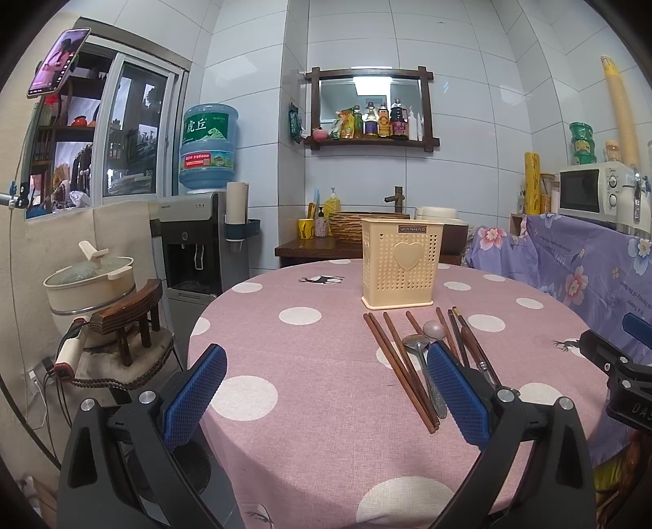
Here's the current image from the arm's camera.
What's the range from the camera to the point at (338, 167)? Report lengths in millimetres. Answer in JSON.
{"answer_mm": 1371}
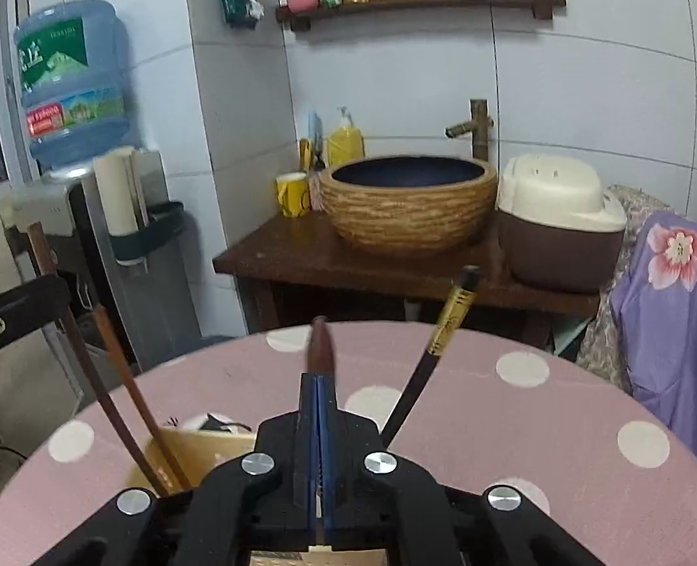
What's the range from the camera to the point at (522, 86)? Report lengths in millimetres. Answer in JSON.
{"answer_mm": 866}
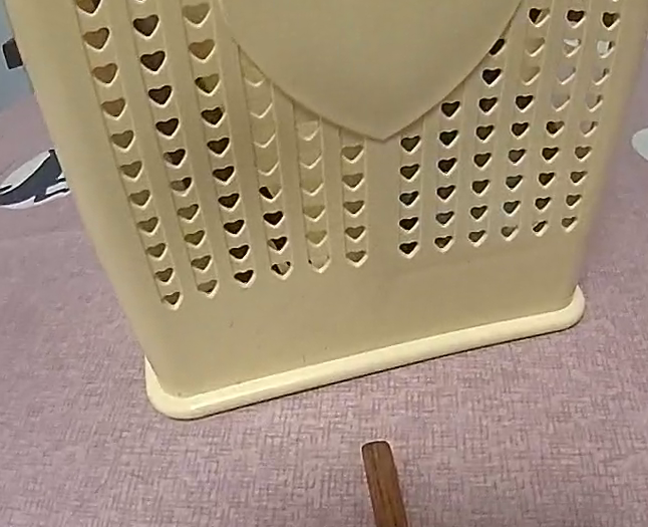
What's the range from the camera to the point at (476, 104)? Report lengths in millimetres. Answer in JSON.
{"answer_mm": 128}
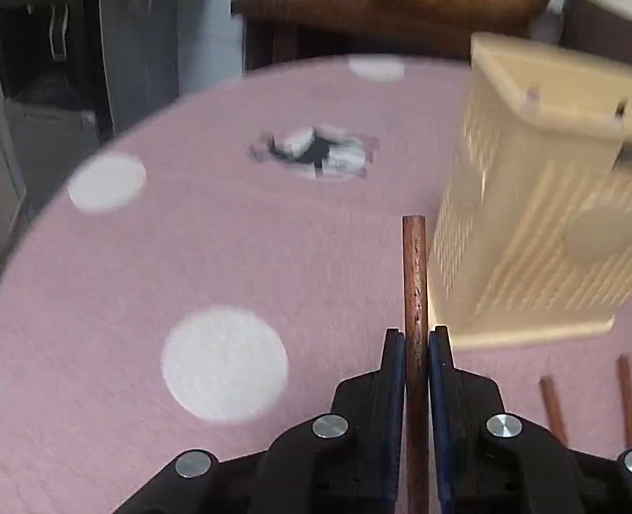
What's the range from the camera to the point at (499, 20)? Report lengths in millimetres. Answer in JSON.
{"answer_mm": 655}
